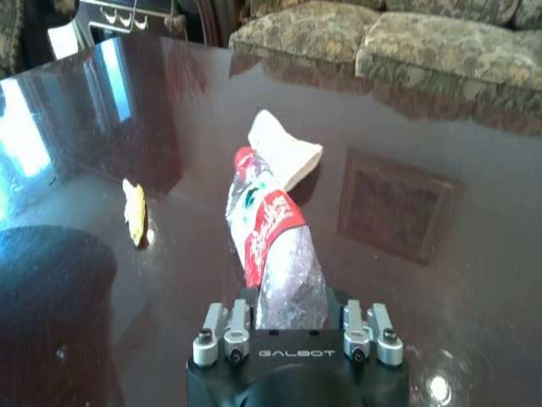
Q: Is it the spot at (41, 42) or the spot at (223, 103) that's farther from the camera? Tell me briefly.
A: The spot at (41, 42), by depth.
Q: Is it the spot at (368, 293) or the spot at (91, 143) that's farther from the camera? Tell me briefly.
A: The spot at (91, 143), by depth.
Q: Is it the spot at (297, 19) or the spot at (434, 352) that's farther from the camera? Tell me briefly.
A: The spot at (297, 19), by depth.
Q: Please estimate how far the spot at (91, 143) lies from the spot at (184, 269). A rough figure will do. Answer in a sentence.
A: That's roughly 273 millimetres.
Q: Camera-to-spot at (184, 269) range? A rough figure will do. Tell me briefly.
A: 276 millimetres or so.
